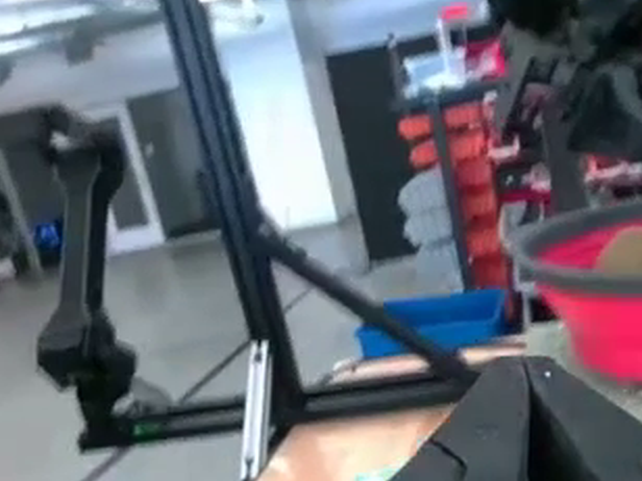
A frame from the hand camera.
If you stretched a string from the spot at pixel (284, 340) straight to the spot at pixel (55, 63), how long would it be? Answer in a sentence.
In the real scene, the spot at pixel (284, 340) and the spot at pixel (55, 63) are separated by 5.39 m, point to point.
In three-dimensional space, how far apart are the spot at pixel (347, 307) and the spot at pixel (196, 363)? Answer in a sentence.
The real-world distance between the spot at pixel (347, 307) and the spot at pixel (196, 363) is approximately 3.41 m.
How far from the camera would you say the spot at pixel (73, 7) is? Answer in a sentence.
The spot at pixel (73, 7) sits 5.48 m from the camera.
